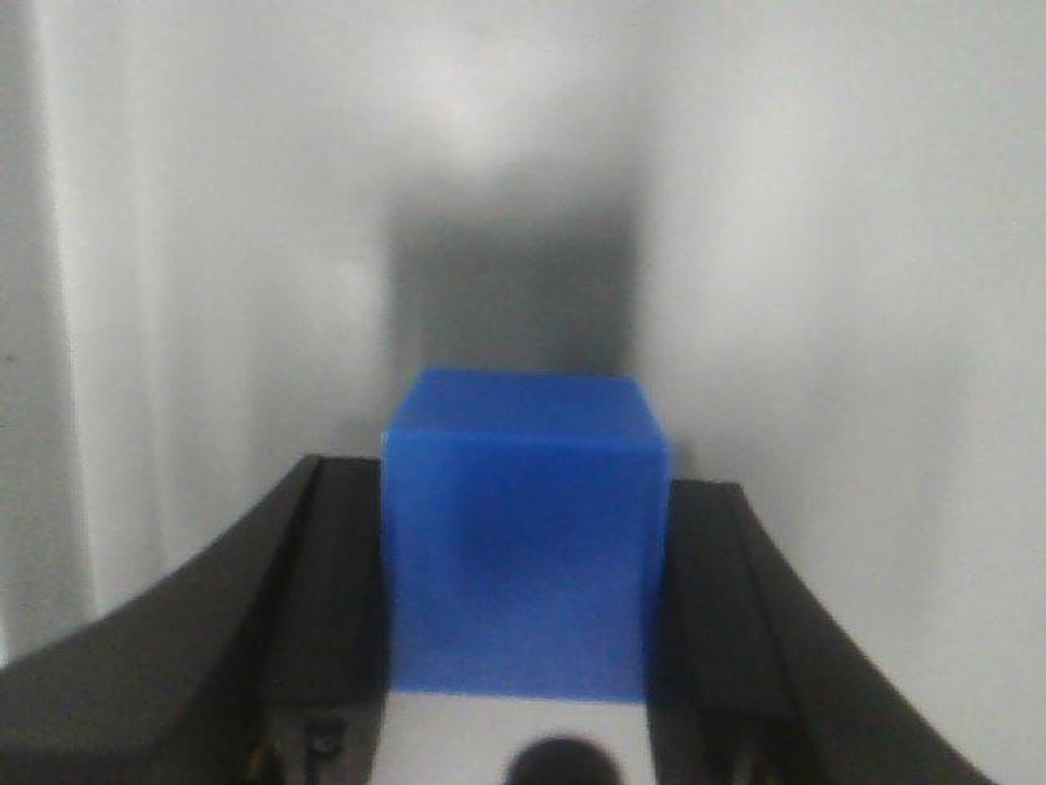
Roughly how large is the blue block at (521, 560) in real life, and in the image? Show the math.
Actual span ≈ 4.5 cm
Edges: (514, 694), (531, 374)
Apparent span = √((531 − 514)² + (694 − 374)²) = 320 px
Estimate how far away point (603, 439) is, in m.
0.096
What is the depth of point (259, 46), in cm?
13.3
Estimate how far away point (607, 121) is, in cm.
13.8
